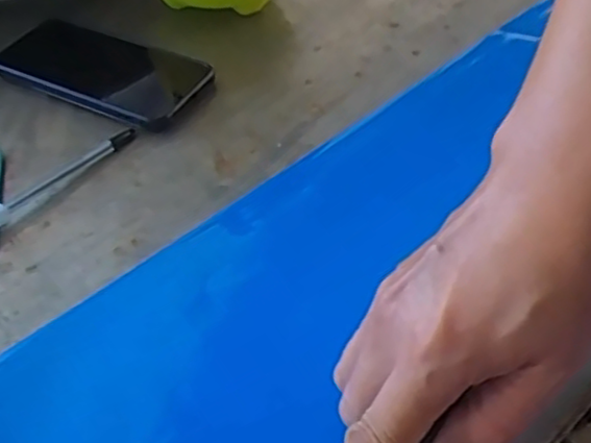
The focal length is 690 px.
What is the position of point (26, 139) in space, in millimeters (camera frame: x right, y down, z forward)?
(-190, -58, 480)

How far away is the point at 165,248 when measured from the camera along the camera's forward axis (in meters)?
0.417

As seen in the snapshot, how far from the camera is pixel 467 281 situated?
0.864 feet

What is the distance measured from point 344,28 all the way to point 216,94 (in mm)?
146

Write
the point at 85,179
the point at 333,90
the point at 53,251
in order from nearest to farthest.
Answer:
the point at 53,251, the point at 85,179, the point at 333,90

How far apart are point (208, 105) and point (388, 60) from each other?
15.2cm

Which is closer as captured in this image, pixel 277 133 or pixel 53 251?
pixel 53 251

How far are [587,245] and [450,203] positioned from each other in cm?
31.4

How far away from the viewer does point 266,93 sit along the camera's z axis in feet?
1.720

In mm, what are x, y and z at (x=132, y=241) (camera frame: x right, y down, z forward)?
(-99, 12, 419)

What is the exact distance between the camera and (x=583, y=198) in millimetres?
263

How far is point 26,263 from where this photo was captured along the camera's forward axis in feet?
1.327

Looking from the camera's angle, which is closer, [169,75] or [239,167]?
[239,167]

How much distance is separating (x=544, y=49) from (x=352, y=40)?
29.1cm

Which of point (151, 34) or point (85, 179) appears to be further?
point (151, 34)

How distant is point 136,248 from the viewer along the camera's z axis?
16.35 inches

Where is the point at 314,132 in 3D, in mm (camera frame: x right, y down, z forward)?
(13, -63, 498)

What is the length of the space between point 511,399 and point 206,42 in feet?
1.293

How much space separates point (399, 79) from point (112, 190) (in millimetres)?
238

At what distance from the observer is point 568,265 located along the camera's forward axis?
0.259 metres

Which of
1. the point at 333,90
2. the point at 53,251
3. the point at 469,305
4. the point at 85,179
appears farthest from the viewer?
the point at 333,90

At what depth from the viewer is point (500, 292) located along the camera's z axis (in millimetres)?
257

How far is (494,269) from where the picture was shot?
26.2cm
